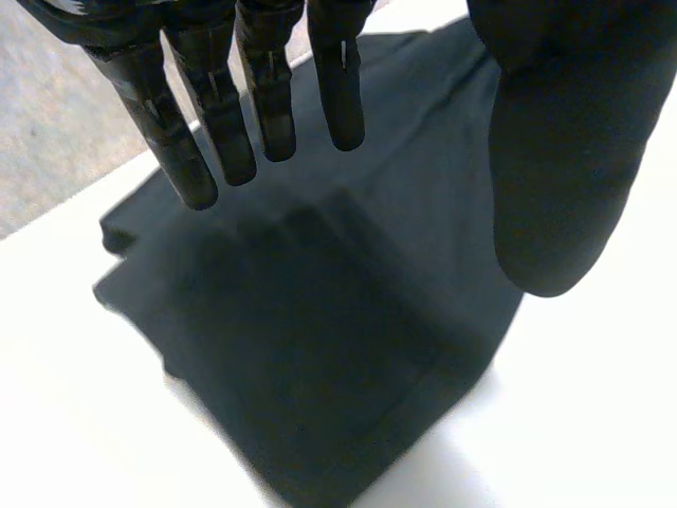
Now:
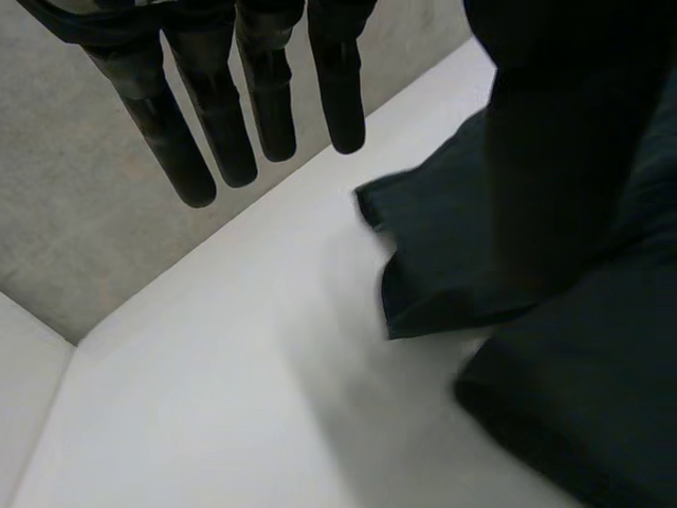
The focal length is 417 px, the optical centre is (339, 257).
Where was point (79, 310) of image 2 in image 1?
out of view
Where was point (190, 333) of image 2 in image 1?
out of view
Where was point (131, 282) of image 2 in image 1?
out of view
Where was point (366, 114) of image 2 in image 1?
hidden
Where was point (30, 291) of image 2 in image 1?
out of view
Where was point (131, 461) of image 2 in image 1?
out of view
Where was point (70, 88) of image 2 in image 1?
out of view
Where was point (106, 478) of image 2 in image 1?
out of view
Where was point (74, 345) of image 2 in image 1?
out of view
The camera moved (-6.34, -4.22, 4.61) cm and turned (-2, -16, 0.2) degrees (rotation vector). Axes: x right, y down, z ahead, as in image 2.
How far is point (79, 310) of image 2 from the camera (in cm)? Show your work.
In image 1: out of view, so can't triangulate
Depth by eye ~ 64.6 cm
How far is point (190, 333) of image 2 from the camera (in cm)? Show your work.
In image 1: out of view, so can't triangulate
Depth by eye ~ 46.7 cm
